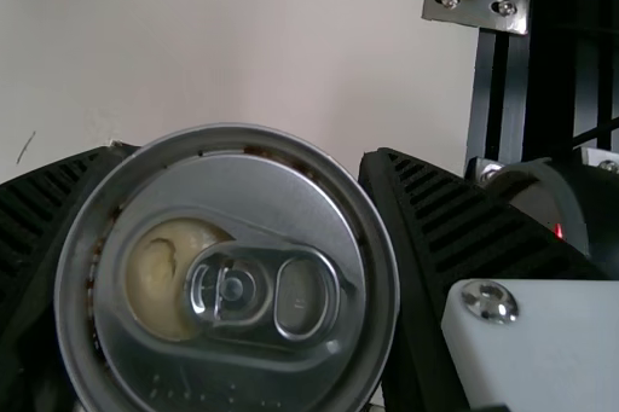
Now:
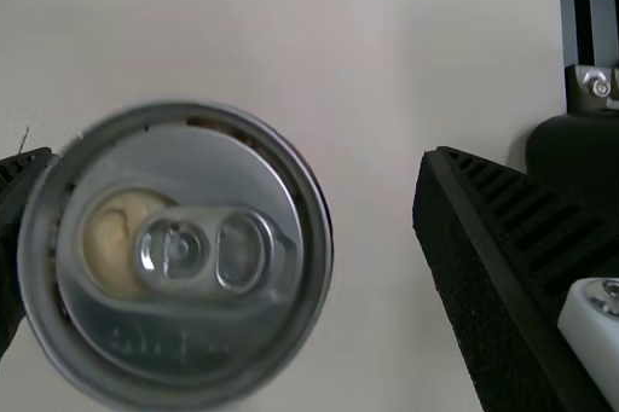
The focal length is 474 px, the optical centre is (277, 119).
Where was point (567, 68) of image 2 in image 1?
[471, 159]
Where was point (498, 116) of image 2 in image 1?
hidden
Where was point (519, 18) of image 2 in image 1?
[435, 111]
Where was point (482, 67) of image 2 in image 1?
[396, 146]
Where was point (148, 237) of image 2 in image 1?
moved
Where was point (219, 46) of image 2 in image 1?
[189, 97]
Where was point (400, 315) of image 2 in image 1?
hidden
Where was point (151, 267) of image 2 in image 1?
moved
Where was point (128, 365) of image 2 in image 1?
on the gripper
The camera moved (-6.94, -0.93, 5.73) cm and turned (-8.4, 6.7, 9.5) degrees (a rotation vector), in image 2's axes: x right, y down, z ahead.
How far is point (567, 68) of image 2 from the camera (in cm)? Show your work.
Match in image 1: (471, 159)
Lens distortion: small
Without the rotation = (471, 159) rotated by (8.4, -6.7, -9.5) degrees = (408, 62)
Disparity in x = 408 - 567 = -159 px
Pixels from centre = 408 - 277 = 131 px
Depth = (focal length * move right - pixels from centre * move ahead) / disparity = (474 * (-6.94) - 131 * 5.73) / (-159) = (-3289.56 - 750.63) / (-159) = -4040.19 / (-159) = 25.4 cm
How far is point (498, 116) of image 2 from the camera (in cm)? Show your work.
Match in image 1: hidden, so can't triangulate
Depth by eye: about 24.2 cm
